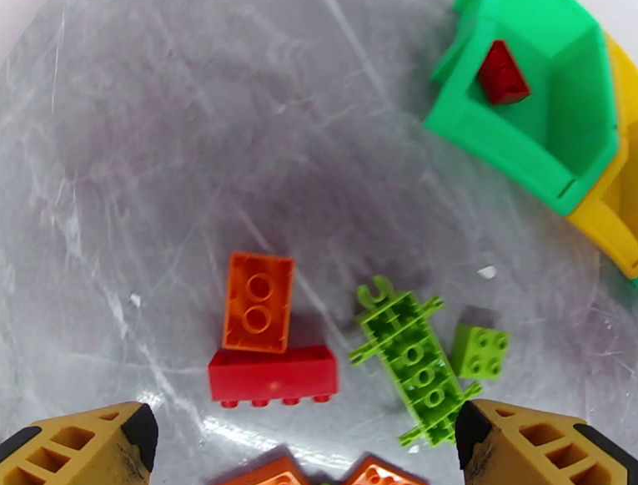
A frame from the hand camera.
| the red brick at (273, 375) camera range | 158 millimetres |
| the surface at (141, 187)–the surface at (125, 98) distance | 66 millimetres |
